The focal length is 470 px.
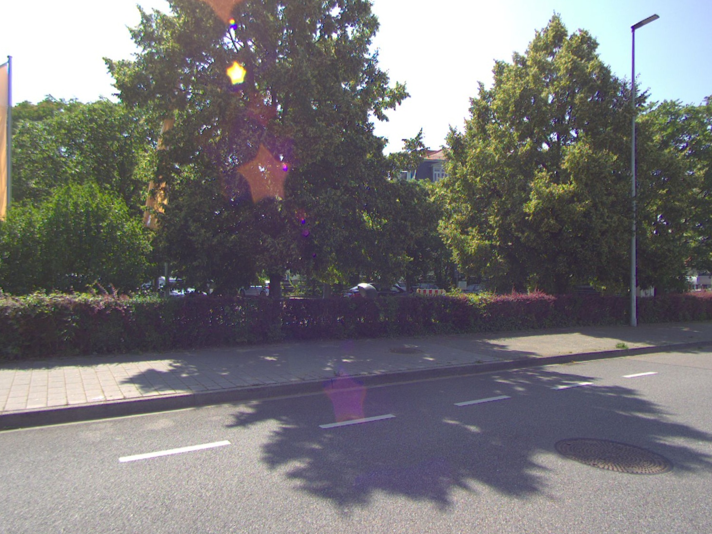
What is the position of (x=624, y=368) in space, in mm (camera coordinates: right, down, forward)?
(4744, 1740, 8713)

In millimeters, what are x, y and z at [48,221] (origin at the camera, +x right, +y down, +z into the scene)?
(-6071, -867, 8907)

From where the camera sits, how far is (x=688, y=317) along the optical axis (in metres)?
20.2

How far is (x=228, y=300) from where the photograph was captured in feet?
29.9

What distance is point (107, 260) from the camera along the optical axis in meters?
9.33

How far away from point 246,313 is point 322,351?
1.79 m

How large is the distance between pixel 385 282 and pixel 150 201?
7.01 metres

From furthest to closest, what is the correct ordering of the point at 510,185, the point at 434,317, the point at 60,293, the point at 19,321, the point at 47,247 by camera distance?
1. the point at 510,185
2. the point at 434,317
3. the point at 47,247
4. the point at 60,293
5. the point at 19,321

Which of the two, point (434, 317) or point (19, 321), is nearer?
point (19, 321)

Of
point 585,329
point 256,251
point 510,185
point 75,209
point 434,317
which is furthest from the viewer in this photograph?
point 510,185

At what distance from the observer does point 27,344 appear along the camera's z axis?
728 centimetres

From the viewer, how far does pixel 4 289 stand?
845cm

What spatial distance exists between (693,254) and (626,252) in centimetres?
1867

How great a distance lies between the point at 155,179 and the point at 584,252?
13.3m

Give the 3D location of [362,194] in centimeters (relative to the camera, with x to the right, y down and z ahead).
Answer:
(14, -169, 1155)

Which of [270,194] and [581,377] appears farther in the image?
[270,194]

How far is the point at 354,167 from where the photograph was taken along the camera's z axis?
34.4 feet

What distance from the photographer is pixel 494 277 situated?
17741 millimetres

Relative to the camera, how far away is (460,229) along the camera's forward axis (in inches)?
758

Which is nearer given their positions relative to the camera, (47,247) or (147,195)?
(47,247)

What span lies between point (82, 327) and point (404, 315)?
707 centimetres

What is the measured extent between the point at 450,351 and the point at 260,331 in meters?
3.82

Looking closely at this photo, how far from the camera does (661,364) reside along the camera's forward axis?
30.2 feet
